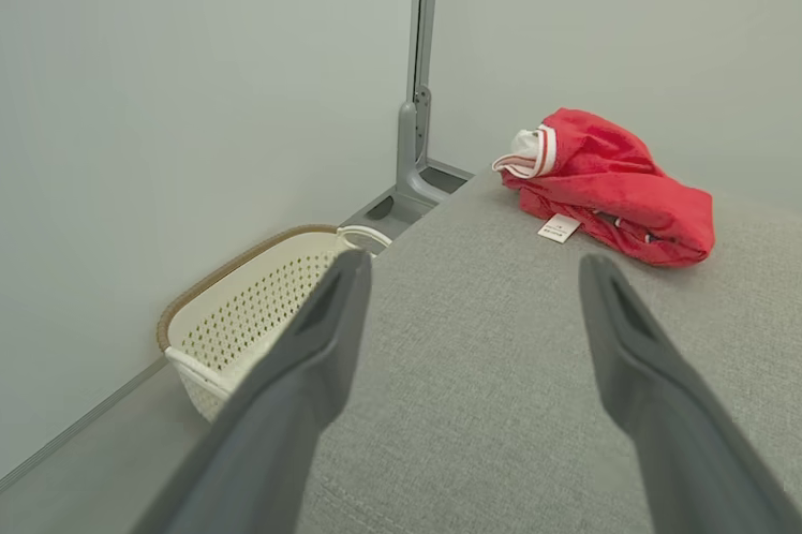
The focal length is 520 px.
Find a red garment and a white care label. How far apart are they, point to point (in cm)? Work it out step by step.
Red garment: pixel (583, 172), depth ~ 44.2 cm
White care label: pixel (560, 225), depth ~ 45.5 cm
Difference in the image plane ~ 4.8 cm
Depth difference = 45.5 - 44.2 = 1.3 cm
Straight-line distance = sqrt(difference in the image plane**2 + depth difference**2) = sqrt(4.8**2 + 1.3**2) = 5.0 cm
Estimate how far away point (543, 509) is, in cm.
27.0
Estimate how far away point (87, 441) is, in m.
0.565
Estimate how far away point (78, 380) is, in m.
0.540
